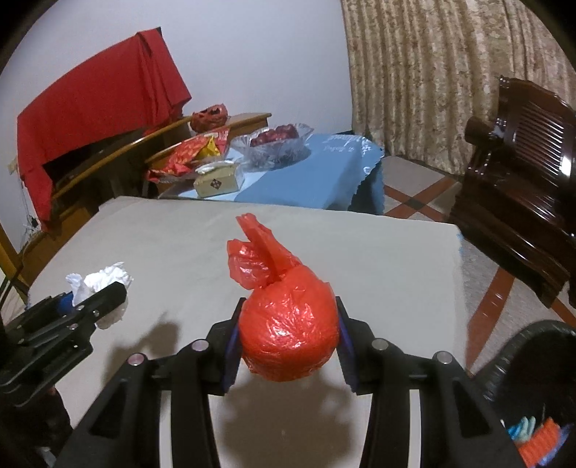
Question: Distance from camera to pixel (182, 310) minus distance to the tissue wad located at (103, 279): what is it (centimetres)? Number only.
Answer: 15

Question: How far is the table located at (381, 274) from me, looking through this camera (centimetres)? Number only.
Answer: 28

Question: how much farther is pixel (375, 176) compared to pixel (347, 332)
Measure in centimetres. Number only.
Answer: 81

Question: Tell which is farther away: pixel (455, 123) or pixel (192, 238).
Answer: pixel (455, 123)

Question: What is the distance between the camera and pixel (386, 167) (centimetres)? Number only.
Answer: 174

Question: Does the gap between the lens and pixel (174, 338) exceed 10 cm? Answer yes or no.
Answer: yes

